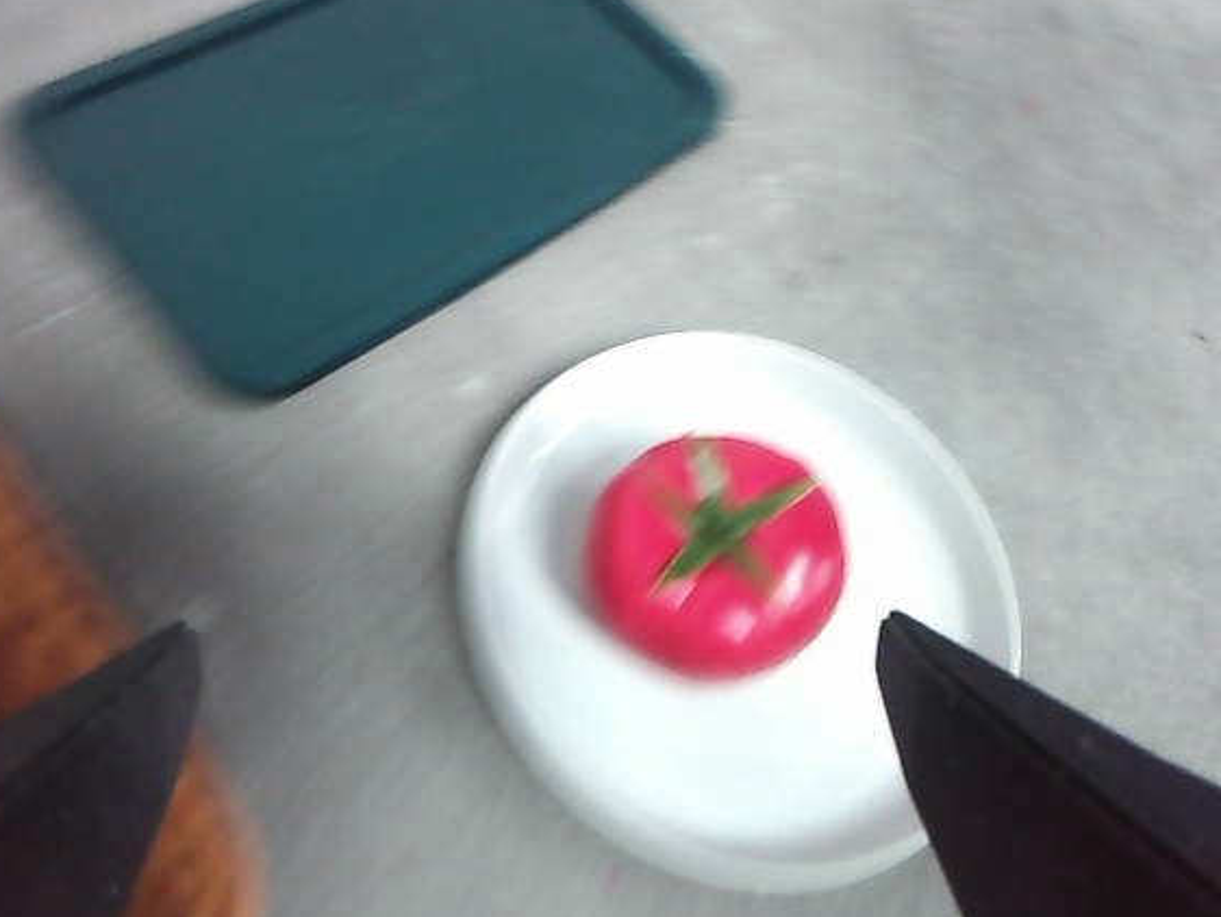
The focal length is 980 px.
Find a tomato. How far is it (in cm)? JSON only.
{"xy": [715, 548], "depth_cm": 28.9}
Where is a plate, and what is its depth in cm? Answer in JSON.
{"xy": [759, 785], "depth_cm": 31.3}
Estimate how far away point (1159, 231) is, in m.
0.467
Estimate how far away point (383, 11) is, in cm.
44.7
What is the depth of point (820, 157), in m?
0.452
